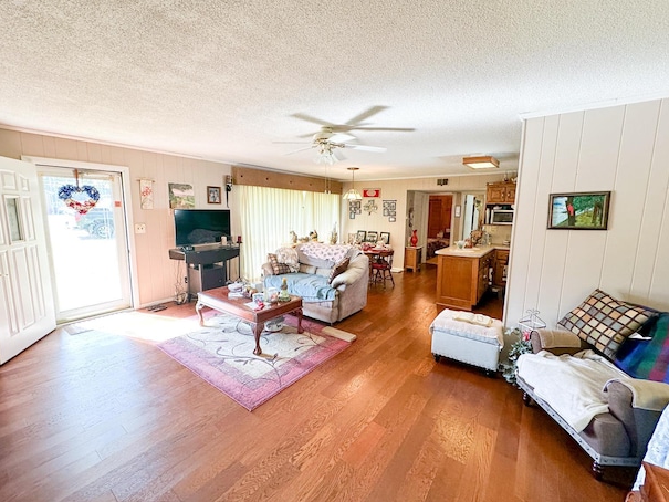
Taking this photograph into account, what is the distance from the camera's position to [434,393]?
244cm

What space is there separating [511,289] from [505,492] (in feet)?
5.82

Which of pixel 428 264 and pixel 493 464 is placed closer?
pixel 493 464

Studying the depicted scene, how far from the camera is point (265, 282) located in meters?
4.20

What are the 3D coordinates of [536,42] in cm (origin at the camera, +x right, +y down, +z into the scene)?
(104, -107, 147)

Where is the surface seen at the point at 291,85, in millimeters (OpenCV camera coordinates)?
(-304, -1160, 2004)

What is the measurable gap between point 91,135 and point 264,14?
3.43 m

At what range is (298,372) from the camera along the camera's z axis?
2.70m

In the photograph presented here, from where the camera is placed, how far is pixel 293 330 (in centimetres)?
363

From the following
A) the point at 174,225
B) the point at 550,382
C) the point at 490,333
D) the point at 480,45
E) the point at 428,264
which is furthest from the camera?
the point at 428,264

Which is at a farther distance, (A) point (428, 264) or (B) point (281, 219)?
(A) point (428, 264)

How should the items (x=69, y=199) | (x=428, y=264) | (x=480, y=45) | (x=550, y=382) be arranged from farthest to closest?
1. (x=428, y=264)
2. (x=69, y=199)
3. (x=550, y=382)
4. (x=480, y=45)

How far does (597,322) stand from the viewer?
86.0 inches

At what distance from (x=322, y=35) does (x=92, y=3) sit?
99 cm

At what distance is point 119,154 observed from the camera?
3931mm

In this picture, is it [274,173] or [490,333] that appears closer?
[490,333]

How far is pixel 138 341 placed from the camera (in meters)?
3.28

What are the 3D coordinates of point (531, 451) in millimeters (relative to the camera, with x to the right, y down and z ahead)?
(1260, 1287, 1861)

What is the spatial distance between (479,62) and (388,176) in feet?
17.5

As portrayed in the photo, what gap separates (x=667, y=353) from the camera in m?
1.83

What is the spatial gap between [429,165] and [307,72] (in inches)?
161

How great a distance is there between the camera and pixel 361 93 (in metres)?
2.12

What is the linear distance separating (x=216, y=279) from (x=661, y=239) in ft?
17.0
